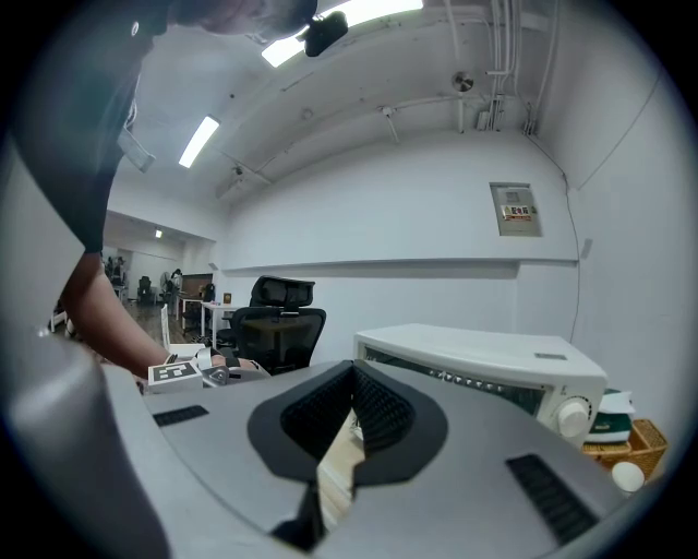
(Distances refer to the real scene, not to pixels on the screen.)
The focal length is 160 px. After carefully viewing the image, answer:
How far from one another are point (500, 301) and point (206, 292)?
4691 mm

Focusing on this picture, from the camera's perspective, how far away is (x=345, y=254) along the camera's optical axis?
5.790 ft

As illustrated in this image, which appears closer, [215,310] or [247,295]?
[215,310]

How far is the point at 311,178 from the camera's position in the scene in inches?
83.34

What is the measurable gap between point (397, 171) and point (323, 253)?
1.250 m

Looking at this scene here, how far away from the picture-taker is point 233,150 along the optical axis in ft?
6.213

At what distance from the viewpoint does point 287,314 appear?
776 mm

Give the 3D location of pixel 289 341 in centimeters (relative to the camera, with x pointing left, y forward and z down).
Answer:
(34.5, 83.4, 33.4)

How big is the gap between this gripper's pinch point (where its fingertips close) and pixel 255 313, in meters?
0.738

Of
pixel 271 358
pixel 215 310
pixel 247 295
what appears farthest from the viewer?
pixel 247 295

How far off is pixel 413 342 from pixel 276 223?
2.609 metres

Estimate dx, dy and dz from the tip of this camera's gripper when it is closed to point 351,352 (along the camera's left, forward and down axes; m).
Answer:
(0.006, 1.612, 0.740)

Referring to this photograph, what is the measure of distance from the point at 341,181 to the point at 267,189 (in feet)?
5.338

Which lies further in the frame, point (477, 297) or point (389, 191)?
point (389, 191)

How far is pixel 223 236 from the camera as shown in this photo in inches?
120.92

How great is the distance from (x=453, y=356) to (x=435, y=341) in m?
0.091

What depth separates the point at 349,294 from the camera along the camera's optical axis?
1798 millimetres

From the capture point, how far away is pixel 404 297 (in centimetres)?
154.9

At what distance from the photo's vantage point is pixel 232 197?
2.890 metres

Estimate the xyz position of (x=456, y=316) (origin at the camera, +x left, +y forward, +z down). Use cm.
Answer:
(-93.5, 132.7, 32.7)

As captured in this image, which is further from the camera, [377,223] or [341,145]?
[341,145]

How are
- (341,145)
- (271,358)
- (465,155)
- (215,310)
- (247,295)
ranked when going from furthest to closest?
(247,295) > (215,310) > (341,145) > (465,155) > (271,358)

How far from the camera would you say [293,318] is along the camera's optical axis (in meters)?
0.815

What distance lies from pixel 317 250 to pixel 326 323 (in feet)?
2.878

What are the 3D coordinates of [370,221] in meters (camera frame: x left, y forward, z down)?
(-0.183, 1.673, -0.620)

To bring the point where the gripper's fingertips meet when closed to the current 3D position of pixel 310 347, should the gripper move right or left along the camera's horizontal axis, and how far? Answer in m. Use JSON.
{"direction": "left", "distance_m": 0.253}

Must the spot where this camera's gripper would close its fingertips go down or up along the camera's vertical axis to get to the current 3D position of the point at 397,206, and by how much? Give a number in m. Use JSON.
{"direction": "up", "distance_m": 0.793}
